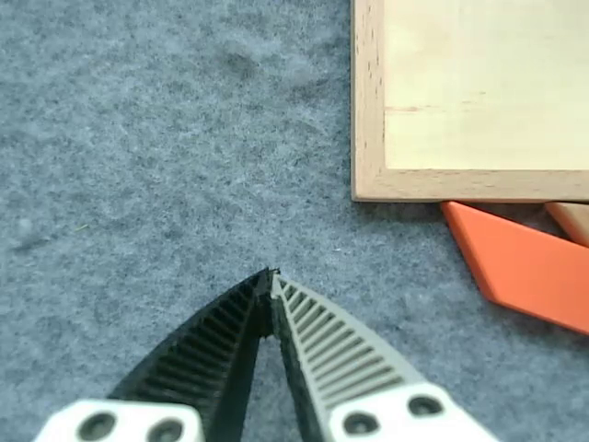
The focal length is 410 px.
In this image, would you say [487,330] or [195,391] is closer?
[195,391]

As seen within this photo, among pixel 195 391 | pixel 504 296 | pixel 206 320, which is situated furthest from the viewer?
pixel 504 296

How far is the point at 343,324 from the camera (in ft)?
0.329

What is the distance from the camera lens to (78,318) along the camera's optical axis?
13.3cm

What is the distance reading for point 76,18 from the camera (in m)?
0.140

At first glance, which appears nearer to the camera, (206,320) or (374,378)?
(374,378)

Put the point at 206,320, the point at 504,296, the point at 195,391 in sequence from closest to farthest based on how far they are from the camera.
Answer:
the point at 195,391, the point at 206,320, the point at 504,296

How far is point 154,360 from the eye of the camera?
90 millimetres

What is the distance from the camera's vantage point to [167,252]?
0.443ft

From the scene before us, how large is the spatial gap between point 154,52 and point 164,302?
3.26 inches

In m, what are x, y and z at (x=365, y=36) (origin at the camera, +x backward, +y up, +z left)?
(-0.134, 0.059, -0.023)

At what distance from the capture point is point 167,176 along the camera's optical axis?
5.38 inches

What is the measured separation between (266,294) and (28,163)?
91 millimetres

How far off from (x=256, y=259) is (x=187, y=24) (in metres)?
0.082

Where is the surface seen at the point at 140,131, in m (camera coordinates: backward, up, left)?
(-0.138, 0.030, 0.051)

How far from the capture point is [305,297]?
11.3 centimetres

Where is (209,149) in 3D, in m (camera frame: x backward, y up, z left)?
(-0.137, 0.024, 0.028)

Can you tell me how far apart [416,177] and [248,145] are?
0.180 feet

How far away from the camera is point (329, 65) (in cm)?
14.0

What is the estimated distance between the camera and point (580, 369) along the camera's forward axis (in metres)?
0.133

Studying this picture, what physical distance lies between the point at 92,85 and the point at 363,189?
0.096 meters

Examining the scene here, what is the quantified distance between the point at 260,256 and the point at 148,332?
0.142 ft

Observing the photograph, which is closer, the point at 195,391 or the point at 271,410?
the point at 195,391
